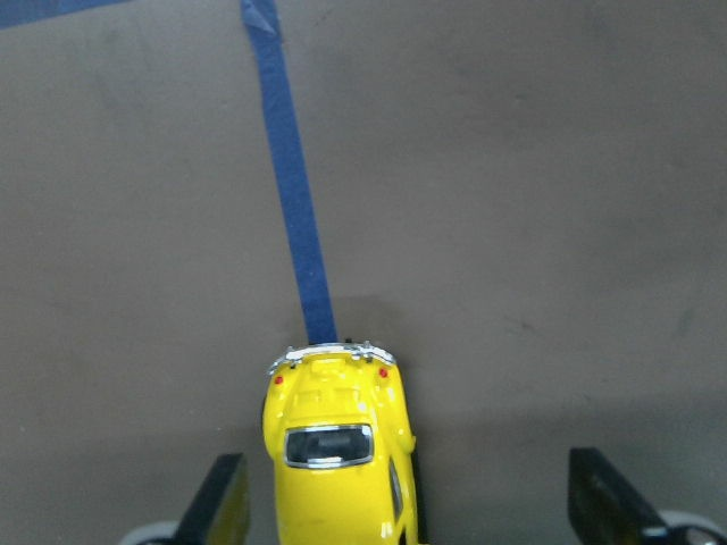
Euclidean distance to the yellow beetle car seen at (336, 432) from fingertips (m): 0.024
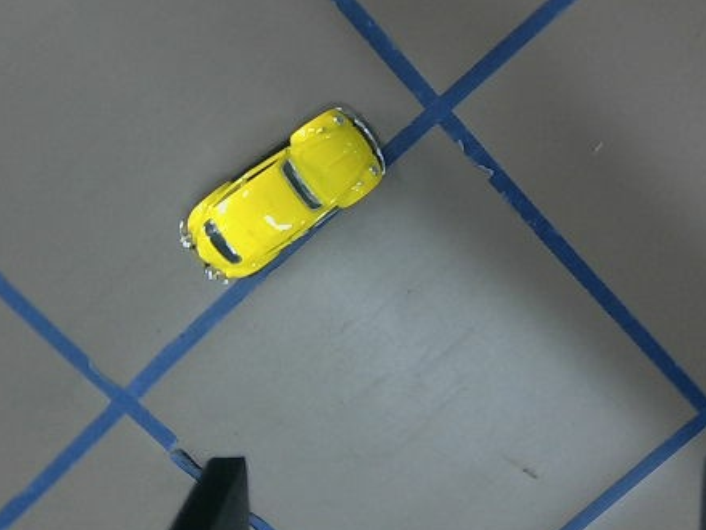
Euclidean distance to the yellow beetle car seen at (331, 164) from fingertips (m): 0.234
